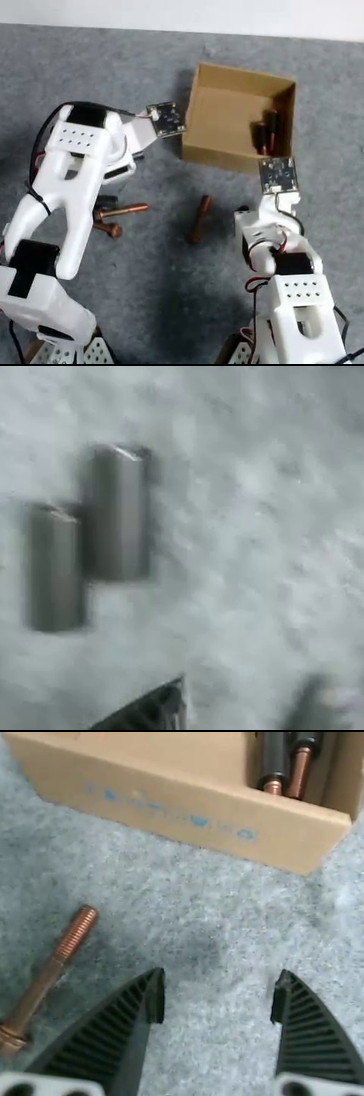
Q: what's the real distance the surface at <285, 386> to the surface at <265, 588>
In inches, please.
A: approx 2.1 inches
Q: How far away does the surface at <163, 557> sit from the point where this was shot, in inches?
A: Looks like 7.1 inches.
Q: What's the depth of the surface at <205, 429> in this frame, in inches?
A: 6.7 inches from the camera.
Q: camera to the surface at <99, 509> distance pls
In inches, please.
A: The camera is 7.1 inches from the surface at <99, 509>.
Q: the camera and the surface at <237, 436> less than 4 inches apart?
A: no
